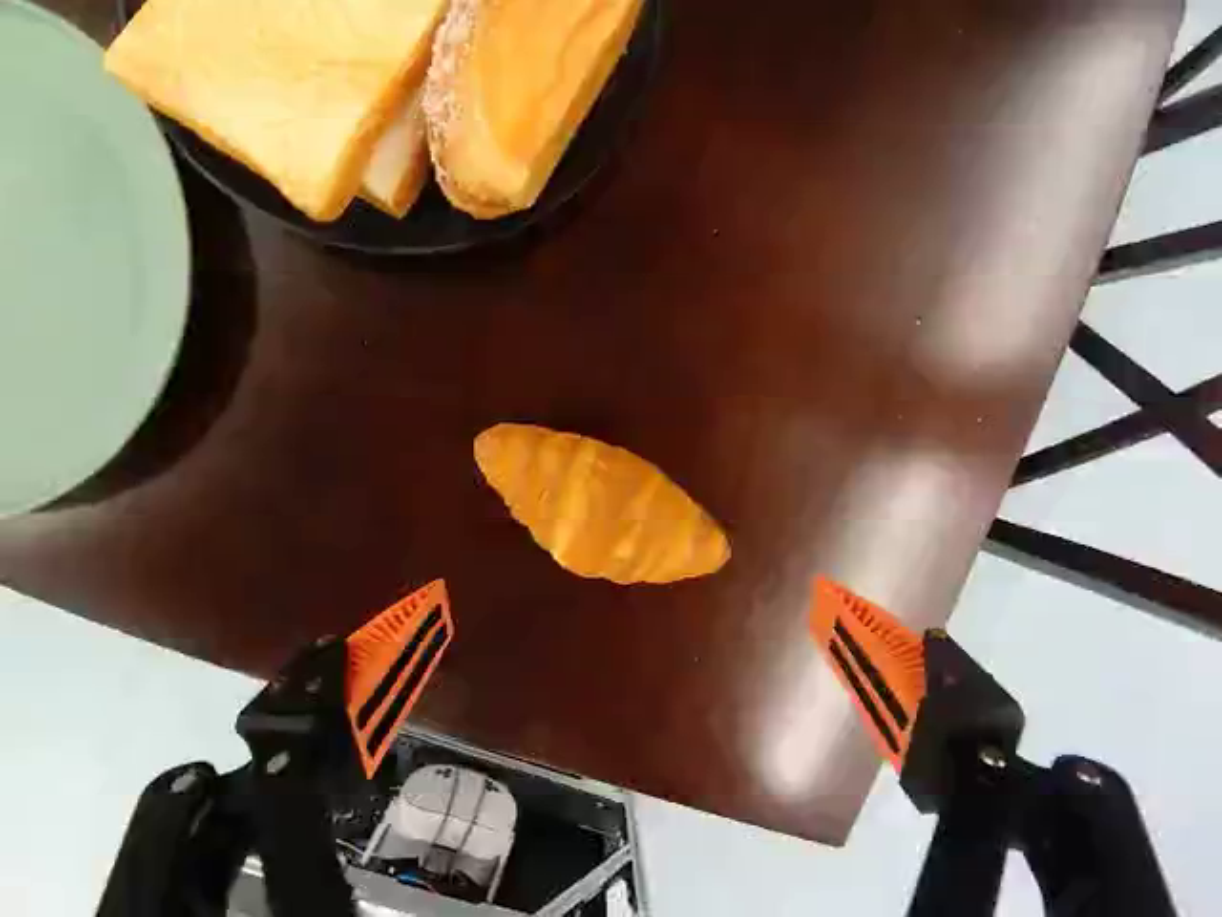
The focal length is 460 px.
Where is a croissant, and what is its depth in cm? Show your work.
Location: (613, 520)
Edges: (519, 425), (674, 580)
Size in the image = sqrt((674 - 519)^2 + (580 - 425)^2) = 219 px
Real size: about 11.0 cm
Distance from the camera = focal length * real size / size in the image = 460 * 11.0 / 219 = 23.1 cm
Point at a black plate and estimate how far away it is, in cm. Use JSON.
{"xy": [434, 228], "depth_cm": 22.7}
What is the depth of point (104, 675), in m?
0.93
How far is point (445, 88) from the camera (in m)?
0.18
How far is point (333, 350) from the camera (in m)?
0.24
